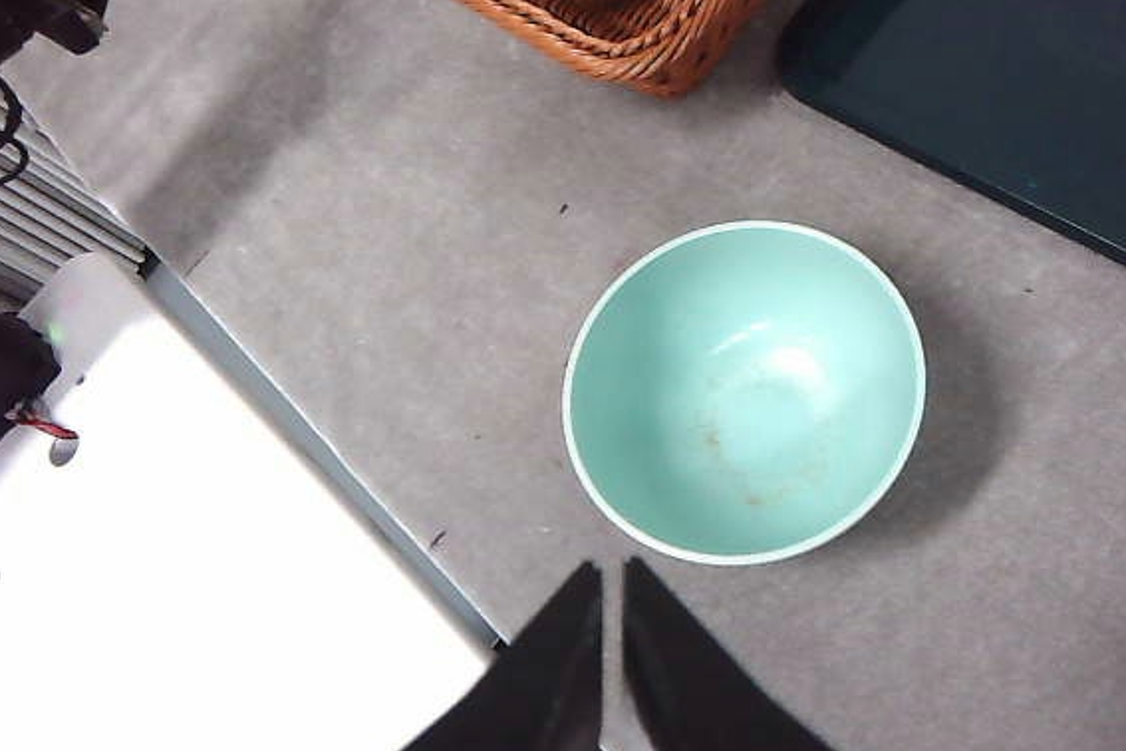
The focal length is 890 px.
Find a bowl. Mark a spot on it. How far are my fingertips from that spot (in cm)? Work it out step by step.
Where the fingertips would meet: pixel (614, 589), depth: about 12.3 cm
Bowl: pixel (743, 396), depth: about 34.8 cm
Forward = object depth - fingertip depth = 34.8 - 12.3 = 22.5 cm
Right of the fingertips: about 5.2 cm
Down from the fingertips: about -2.1 cm
Straight-line distance = sqrt(forward^2 + right^2 + down^2) = sqrt(22.5^2 + 5.2^2 + (-2.1)^2) = 23.2 cm
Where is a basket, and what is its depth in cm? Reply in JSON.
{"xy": [656, 44], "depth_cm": 34.9}
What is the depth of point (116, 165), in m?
0.53
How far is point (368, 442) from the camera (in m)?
0.40
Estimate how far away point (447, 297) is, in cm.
41.5
